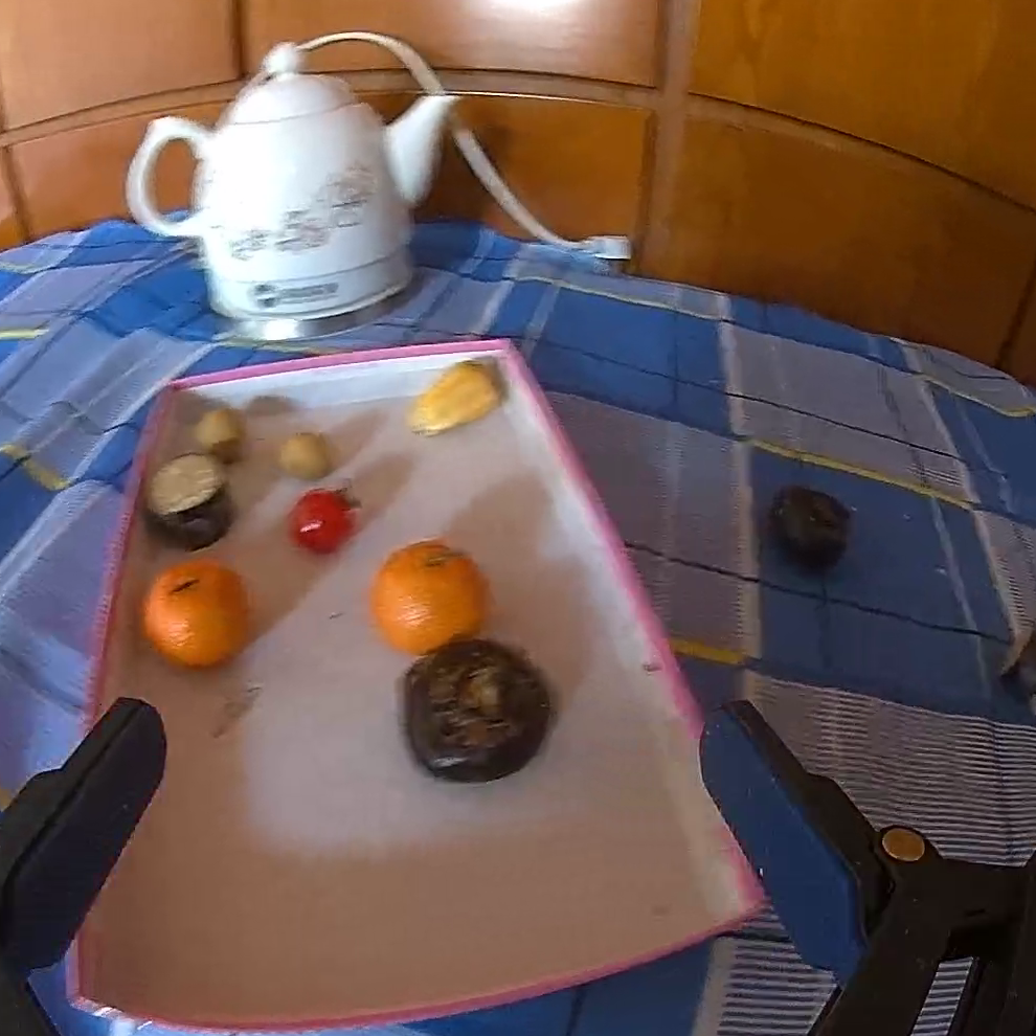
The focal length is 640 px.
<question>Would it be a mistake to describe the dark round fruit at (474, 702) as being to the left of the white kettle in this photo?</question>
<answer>yes</answer>
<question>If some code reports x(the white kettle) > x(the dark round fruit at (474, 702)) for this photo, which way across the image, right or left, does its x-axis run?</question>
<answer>left</answer>
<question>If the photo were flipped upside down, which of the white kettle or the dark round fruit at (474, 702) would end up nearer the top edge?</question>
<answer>the dark round fruit</answer>
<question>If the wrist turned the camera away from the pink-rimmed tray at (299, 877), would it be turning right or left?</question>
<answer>right</answer>
